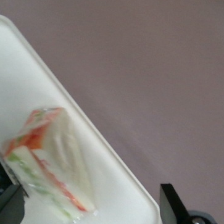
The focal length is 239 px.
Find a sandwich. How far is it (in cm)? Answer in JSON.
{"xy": [54, 160], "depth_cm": 25.2}
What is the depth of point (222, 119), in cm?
34.7
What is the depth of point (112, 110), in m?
0.333
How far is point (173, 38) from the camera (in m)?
0.354
